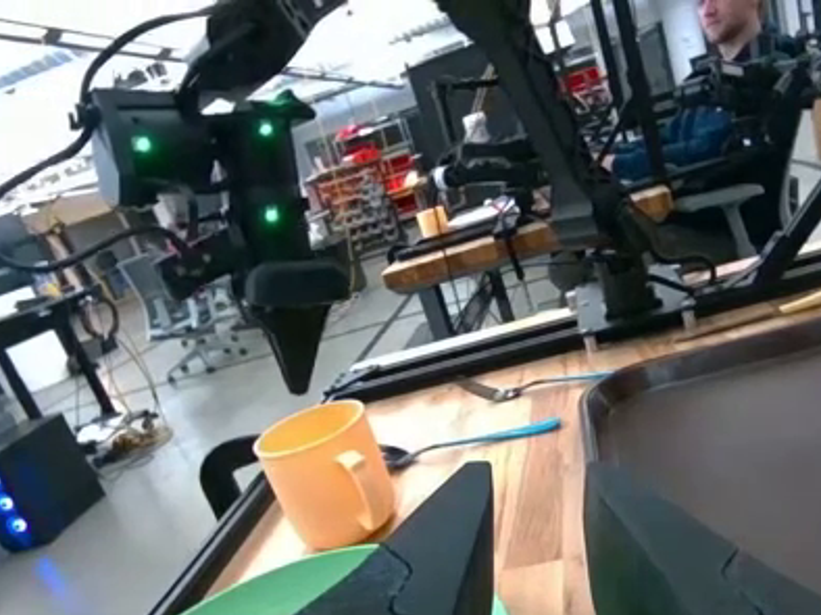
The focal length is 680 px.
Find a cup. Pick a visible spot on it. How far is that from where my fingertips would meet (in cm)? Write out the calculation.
Where the fingertips would meet: at (548, 500), depth: about 11.0 cm
Cup: at (317, 449), depth: about 47.7 cm
Ahead = object depth - fingertip depth = 47.7 - 11.0 = 36.7 cm
Right of the fingertips: about -12.9 cm
Down from the fingertips: about 2.9 cm
Straight-line distance = sqrt(ahead^2 + right^2 + down^2) = sqrt(36.7^2 + (-12.9)^2 + 2.9^2) = 39.0 cm
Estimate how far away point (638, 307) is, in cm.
74.5
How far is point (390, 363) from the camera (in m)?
0.874
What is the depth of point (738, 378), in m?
0.565
